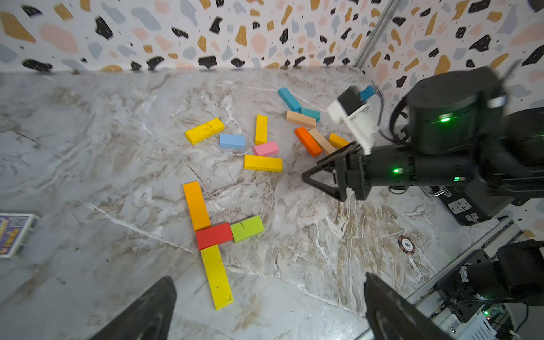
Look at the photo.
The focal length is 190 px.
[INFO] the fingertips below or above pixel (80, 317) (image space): above
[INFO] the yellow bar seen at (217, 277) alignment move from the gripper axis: left by 0.08 m; down by 0.19 m
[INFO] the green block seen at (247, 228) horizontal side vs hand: left
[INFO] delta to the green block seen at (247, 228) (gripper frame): left by 0.04 m; down by 0.15 m; forward by 0.22 m
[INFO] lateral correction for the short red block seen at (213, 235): left
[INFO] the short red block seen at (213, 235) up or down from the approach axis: down
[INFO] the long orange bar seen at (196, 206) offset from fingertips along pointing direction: 0.23 m
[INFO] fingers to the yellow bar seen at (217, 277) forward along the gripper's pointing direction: 0.15 m
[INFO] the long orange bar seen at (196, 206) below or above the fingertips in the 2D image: above
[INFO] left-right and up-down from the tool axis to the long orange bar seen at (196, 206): left by 0.14 m; down by 0.12 m
